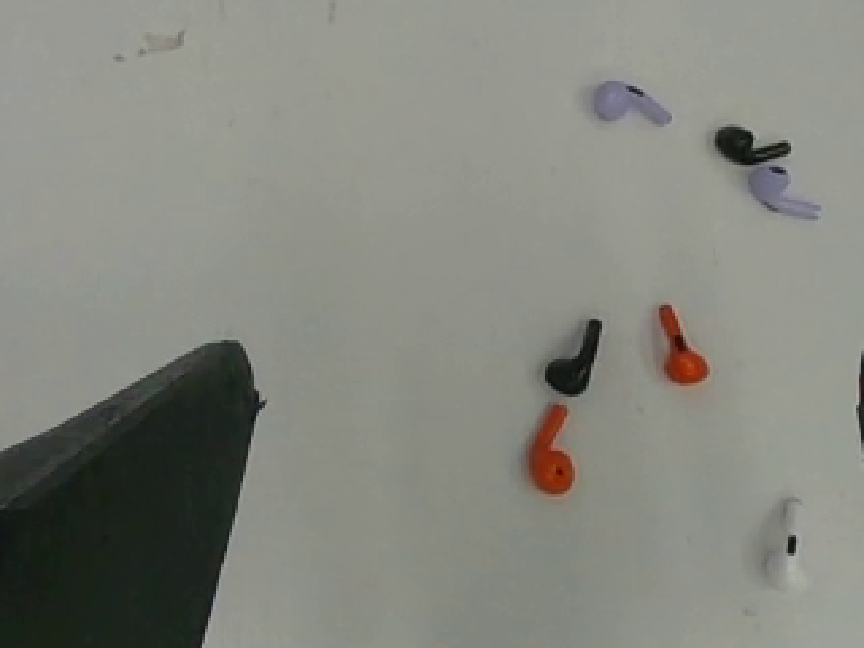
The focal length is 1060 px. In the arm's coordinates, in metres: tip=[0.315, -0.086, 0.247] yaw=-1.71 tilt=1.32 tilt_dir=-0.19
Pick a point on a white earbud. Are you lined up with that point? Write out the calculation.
White earbud: at (787, 576)
Going straight down, the gripper lands at: (430, 565)
Error right in the picture ≈ 0.127 m
Error up in the picture ≈ -0.001 m
Picture right, in the arm's axes = (cos(yaw), sin(yaw)) = (cos(-1.71), sin(-1.71)) = (-0.139, -0.990)
Picture up, in the arm's axes = (-sin(yaw), cos(yaw)) = (0.990, -0.139)
Move = error right · picture right + error up · picture up = 0.127 · (-0.139, -0.990) + (-0.001) · (0.990, -0.139) = (-0.019, -0.126) m
Target = tip + move = (0.315, -0.086) + (-0.019, -0.126) = (0.296, -0.212) m
Length of the move = √((-0.019)² + (-0.126)²) = 0.127 m
Lined up (within 0.02 m)? 0.127 ≥ 0.02, so no
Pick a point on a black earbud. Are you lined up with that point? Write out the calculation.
Black earbud: at (565, 373)
Going straight down, the gripper lands at: (430, 565)
Error right in the picture ≈ 0.045 m
Error up in the picture ≈ 0.068 m
Picture right, in the arm's axes = (cos(yaw), sin(yaw)) = (cos(-1.71), sin(-1.71)) = (-0.139, -0.990)
Picture up, in the arm's axes = (-sin(yaw), cos(yaw)) = (0.990, -0.139)
Move = error right · picture right + error up · picture up = 0.045 · (-0.139, -0.990) + 0.068 · (0.990, -0.139) = (0.061, -0.054) m
Target = tip + move = (0.315, -0.086) + (0.061, -0.054) = (0.376, -0.140) m
Length of the move = √(0.061² + (-0.054)²) = 0.081 m
Lined up (within 0.02 m)? 0.081 ≥ 0.02, so no
